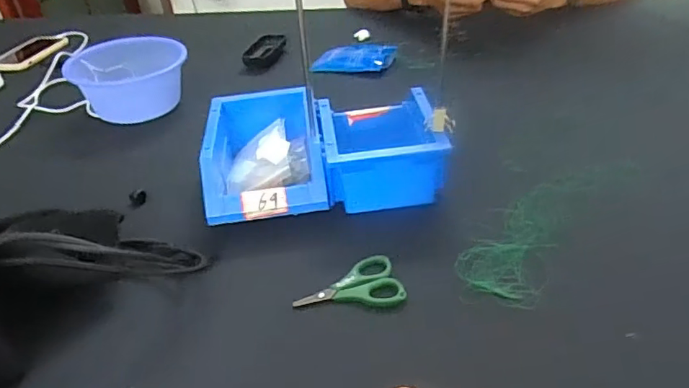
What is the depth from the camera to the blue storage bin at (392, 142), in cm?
62.0
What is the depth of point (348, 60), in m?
0.904
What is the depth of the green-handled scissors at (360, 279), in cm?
48.1
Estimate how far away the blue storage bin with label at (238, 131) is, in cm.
60.6
